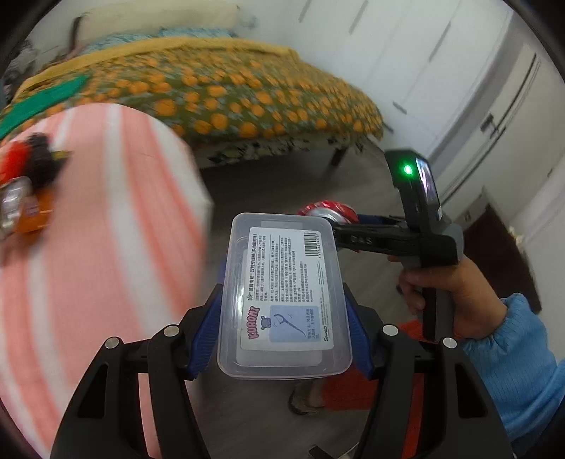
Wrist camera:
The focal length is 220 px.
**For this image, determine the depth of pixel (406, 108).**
around 1287 millimeters

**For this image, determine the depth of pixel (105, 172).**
around 182 millimeters

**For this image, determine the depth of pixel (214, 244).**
around 719 millimeters

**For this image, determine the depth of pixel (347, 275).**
around 836 millimeters

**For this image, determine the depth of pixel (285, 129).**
around 620 millimeters

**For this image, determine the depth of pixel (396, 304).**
around 821 millimeters

